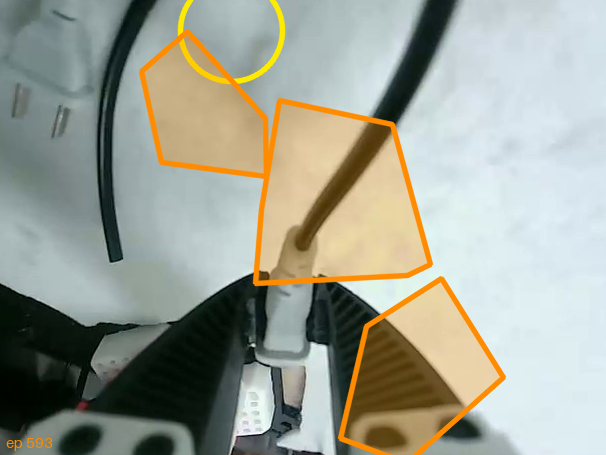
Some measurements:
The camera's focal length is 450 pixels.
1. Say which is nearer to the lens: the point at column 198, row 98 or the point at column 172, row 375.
point at column 172, row 375
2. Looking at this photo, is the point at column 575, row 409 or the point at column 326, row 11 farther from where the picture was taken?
point at column 575, row 409
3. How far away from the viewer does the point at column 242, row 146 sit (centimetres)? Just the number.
14.7
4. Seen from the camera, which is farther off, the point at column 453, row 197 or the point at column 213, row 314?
point at column 453, row 197
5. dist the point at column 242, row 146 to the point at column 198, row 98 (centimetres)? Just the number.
2.0
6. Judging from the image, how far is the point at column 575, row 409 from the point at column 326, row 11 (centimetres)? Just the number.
21.9
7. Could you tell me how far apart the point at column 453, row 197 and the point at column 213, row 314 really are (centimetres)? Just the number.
8.4
